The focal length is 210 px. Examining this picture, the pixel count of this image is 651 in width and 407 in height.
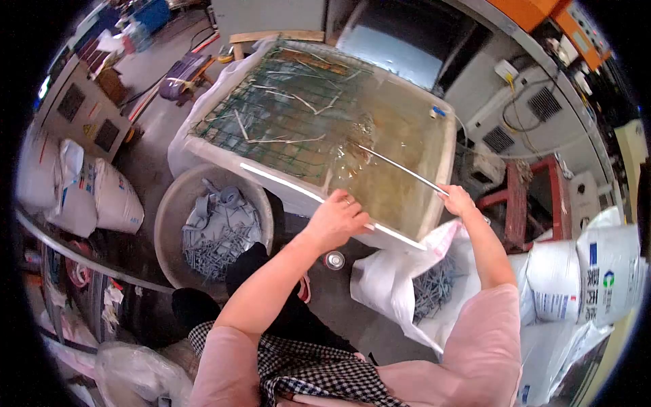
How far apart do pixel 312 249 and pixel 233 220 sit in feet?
2.108

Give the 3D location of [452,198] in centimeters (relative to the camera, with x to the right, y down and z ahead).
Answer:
(30.0, -3.0, 47.7)

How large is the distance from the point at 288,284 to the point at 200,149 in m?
0.629

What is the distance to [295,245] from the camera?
1.149 feet

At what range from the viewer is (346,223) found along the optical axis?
0.345m

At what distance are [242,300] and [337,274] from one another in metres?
0.599

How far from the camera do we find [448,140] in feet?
2.693

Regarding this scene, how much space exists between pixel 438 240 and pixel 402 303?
0.204 metres

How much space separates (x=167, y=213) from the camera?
0.691 m

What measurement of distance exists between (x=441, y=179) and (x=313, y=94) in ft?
2.142

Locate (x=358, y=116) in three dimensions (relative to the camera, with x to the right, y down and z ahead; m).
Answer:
(0.098, -0.403, 0.831)

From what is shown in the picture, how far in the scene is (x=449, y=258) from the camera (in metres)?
0.682

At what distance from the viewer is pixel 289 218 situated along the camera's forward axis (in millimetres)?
884

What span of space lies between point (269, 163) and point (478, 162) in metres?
1.017

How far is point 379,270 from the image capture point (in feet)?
2.111

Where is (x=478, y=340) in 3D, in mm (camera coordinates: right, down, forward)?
(206, 187, 204)

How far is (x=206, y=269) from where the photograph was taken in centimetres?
77.1

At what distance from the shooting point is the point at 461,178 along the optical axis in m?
1.045
